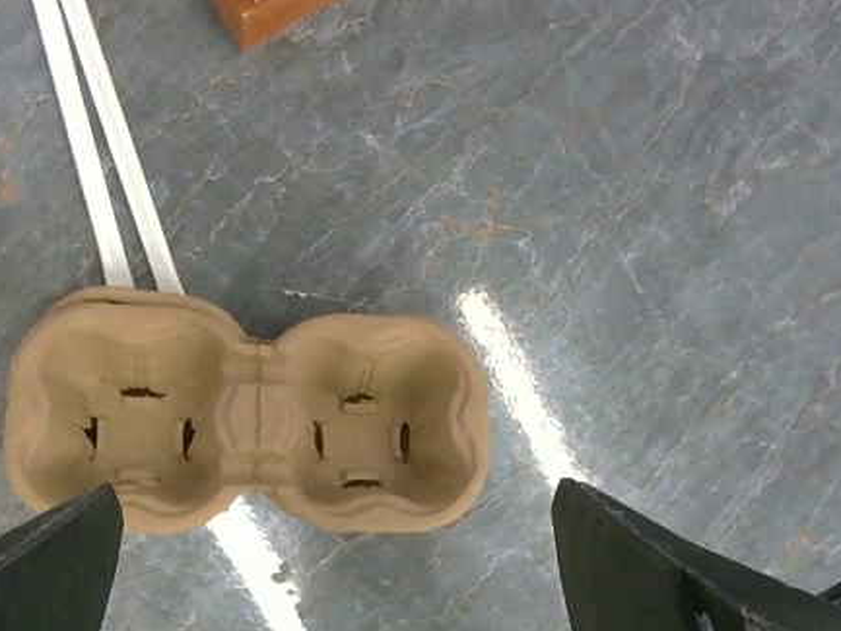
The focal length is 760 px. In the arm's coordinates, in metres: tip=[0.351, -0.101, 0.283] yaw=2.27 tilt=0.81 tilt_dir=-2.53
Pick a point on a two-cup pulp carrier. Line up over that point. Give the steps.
Two-cup pulp carrier: at (249, 424)
Spot straight below the gripper: (301, 411)
Error right in the image: about -0.023 m
Error up in the image: about -0.004 m
Image right, in the arm's axes = (cos(yaw), sin(yaw)) = (cos(2.27), sin(2.27)) = (-0.644, 0.765)
Image up, in the arm's axes = (-sin(yaw), cos(yaw)) = (-0.765, -0.644)
Move = error right * image right + error up * image up = -0.023 * (-0.644, 0.765) + (-0.004) * (-0.765, -0.644) = (0.018, -0.015) m
New position = tip + move = (0.351, -0.101) + (0.018, -0.015) = (0.369, -0.116) m
Distance to move = sqrt(0.018^2 + (-0.015)^2) = 0.023 m
Lined up before moving (within 0.02 m)? 0.023 >= 0.02, so no
